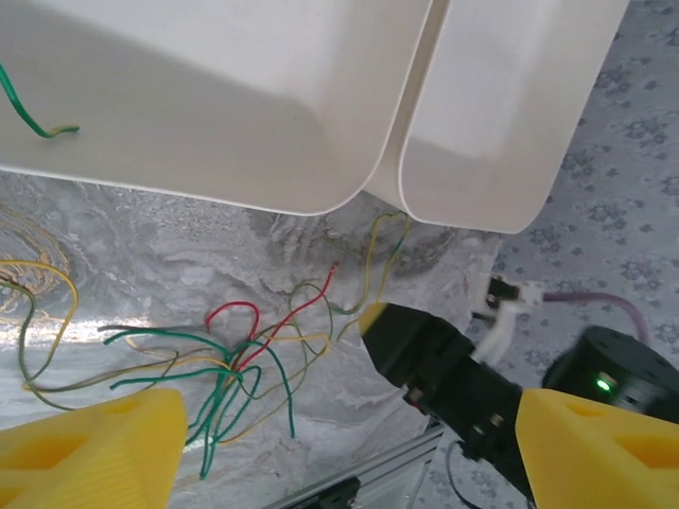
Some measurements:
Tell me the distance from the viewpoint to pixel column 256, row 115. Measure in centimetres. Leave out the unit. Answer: 27.4
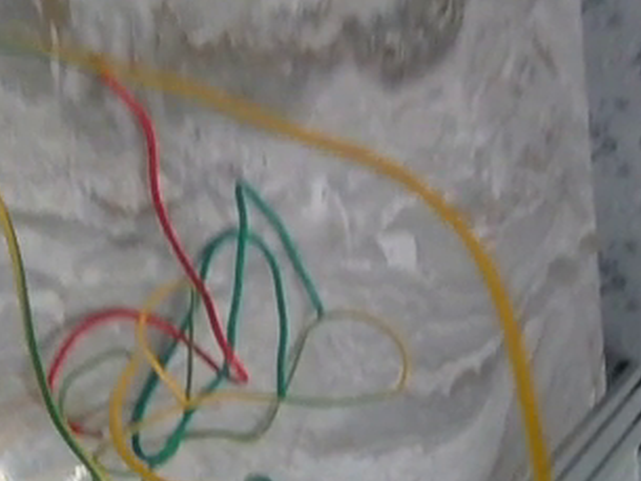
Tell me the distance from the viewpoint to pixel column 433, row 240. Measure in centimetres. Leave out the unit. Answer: 44.3
